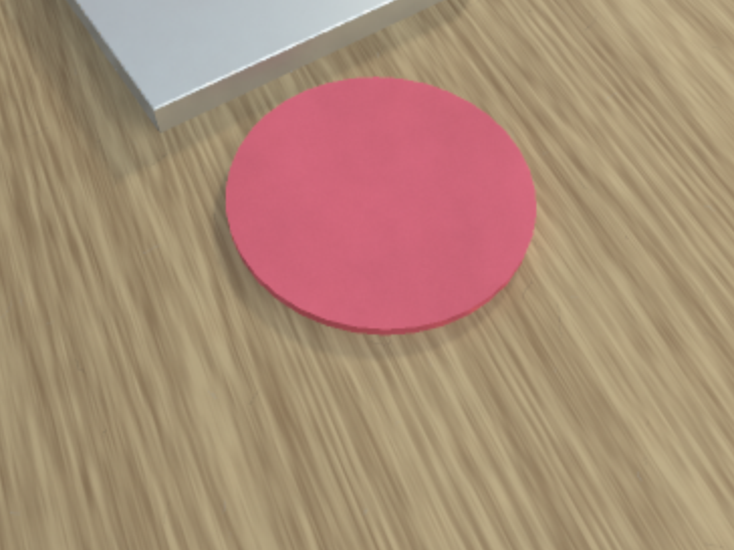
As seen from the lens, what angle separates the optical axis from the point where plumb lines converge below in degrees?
30 deg
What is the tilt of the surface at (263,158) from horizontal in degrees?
0 deg
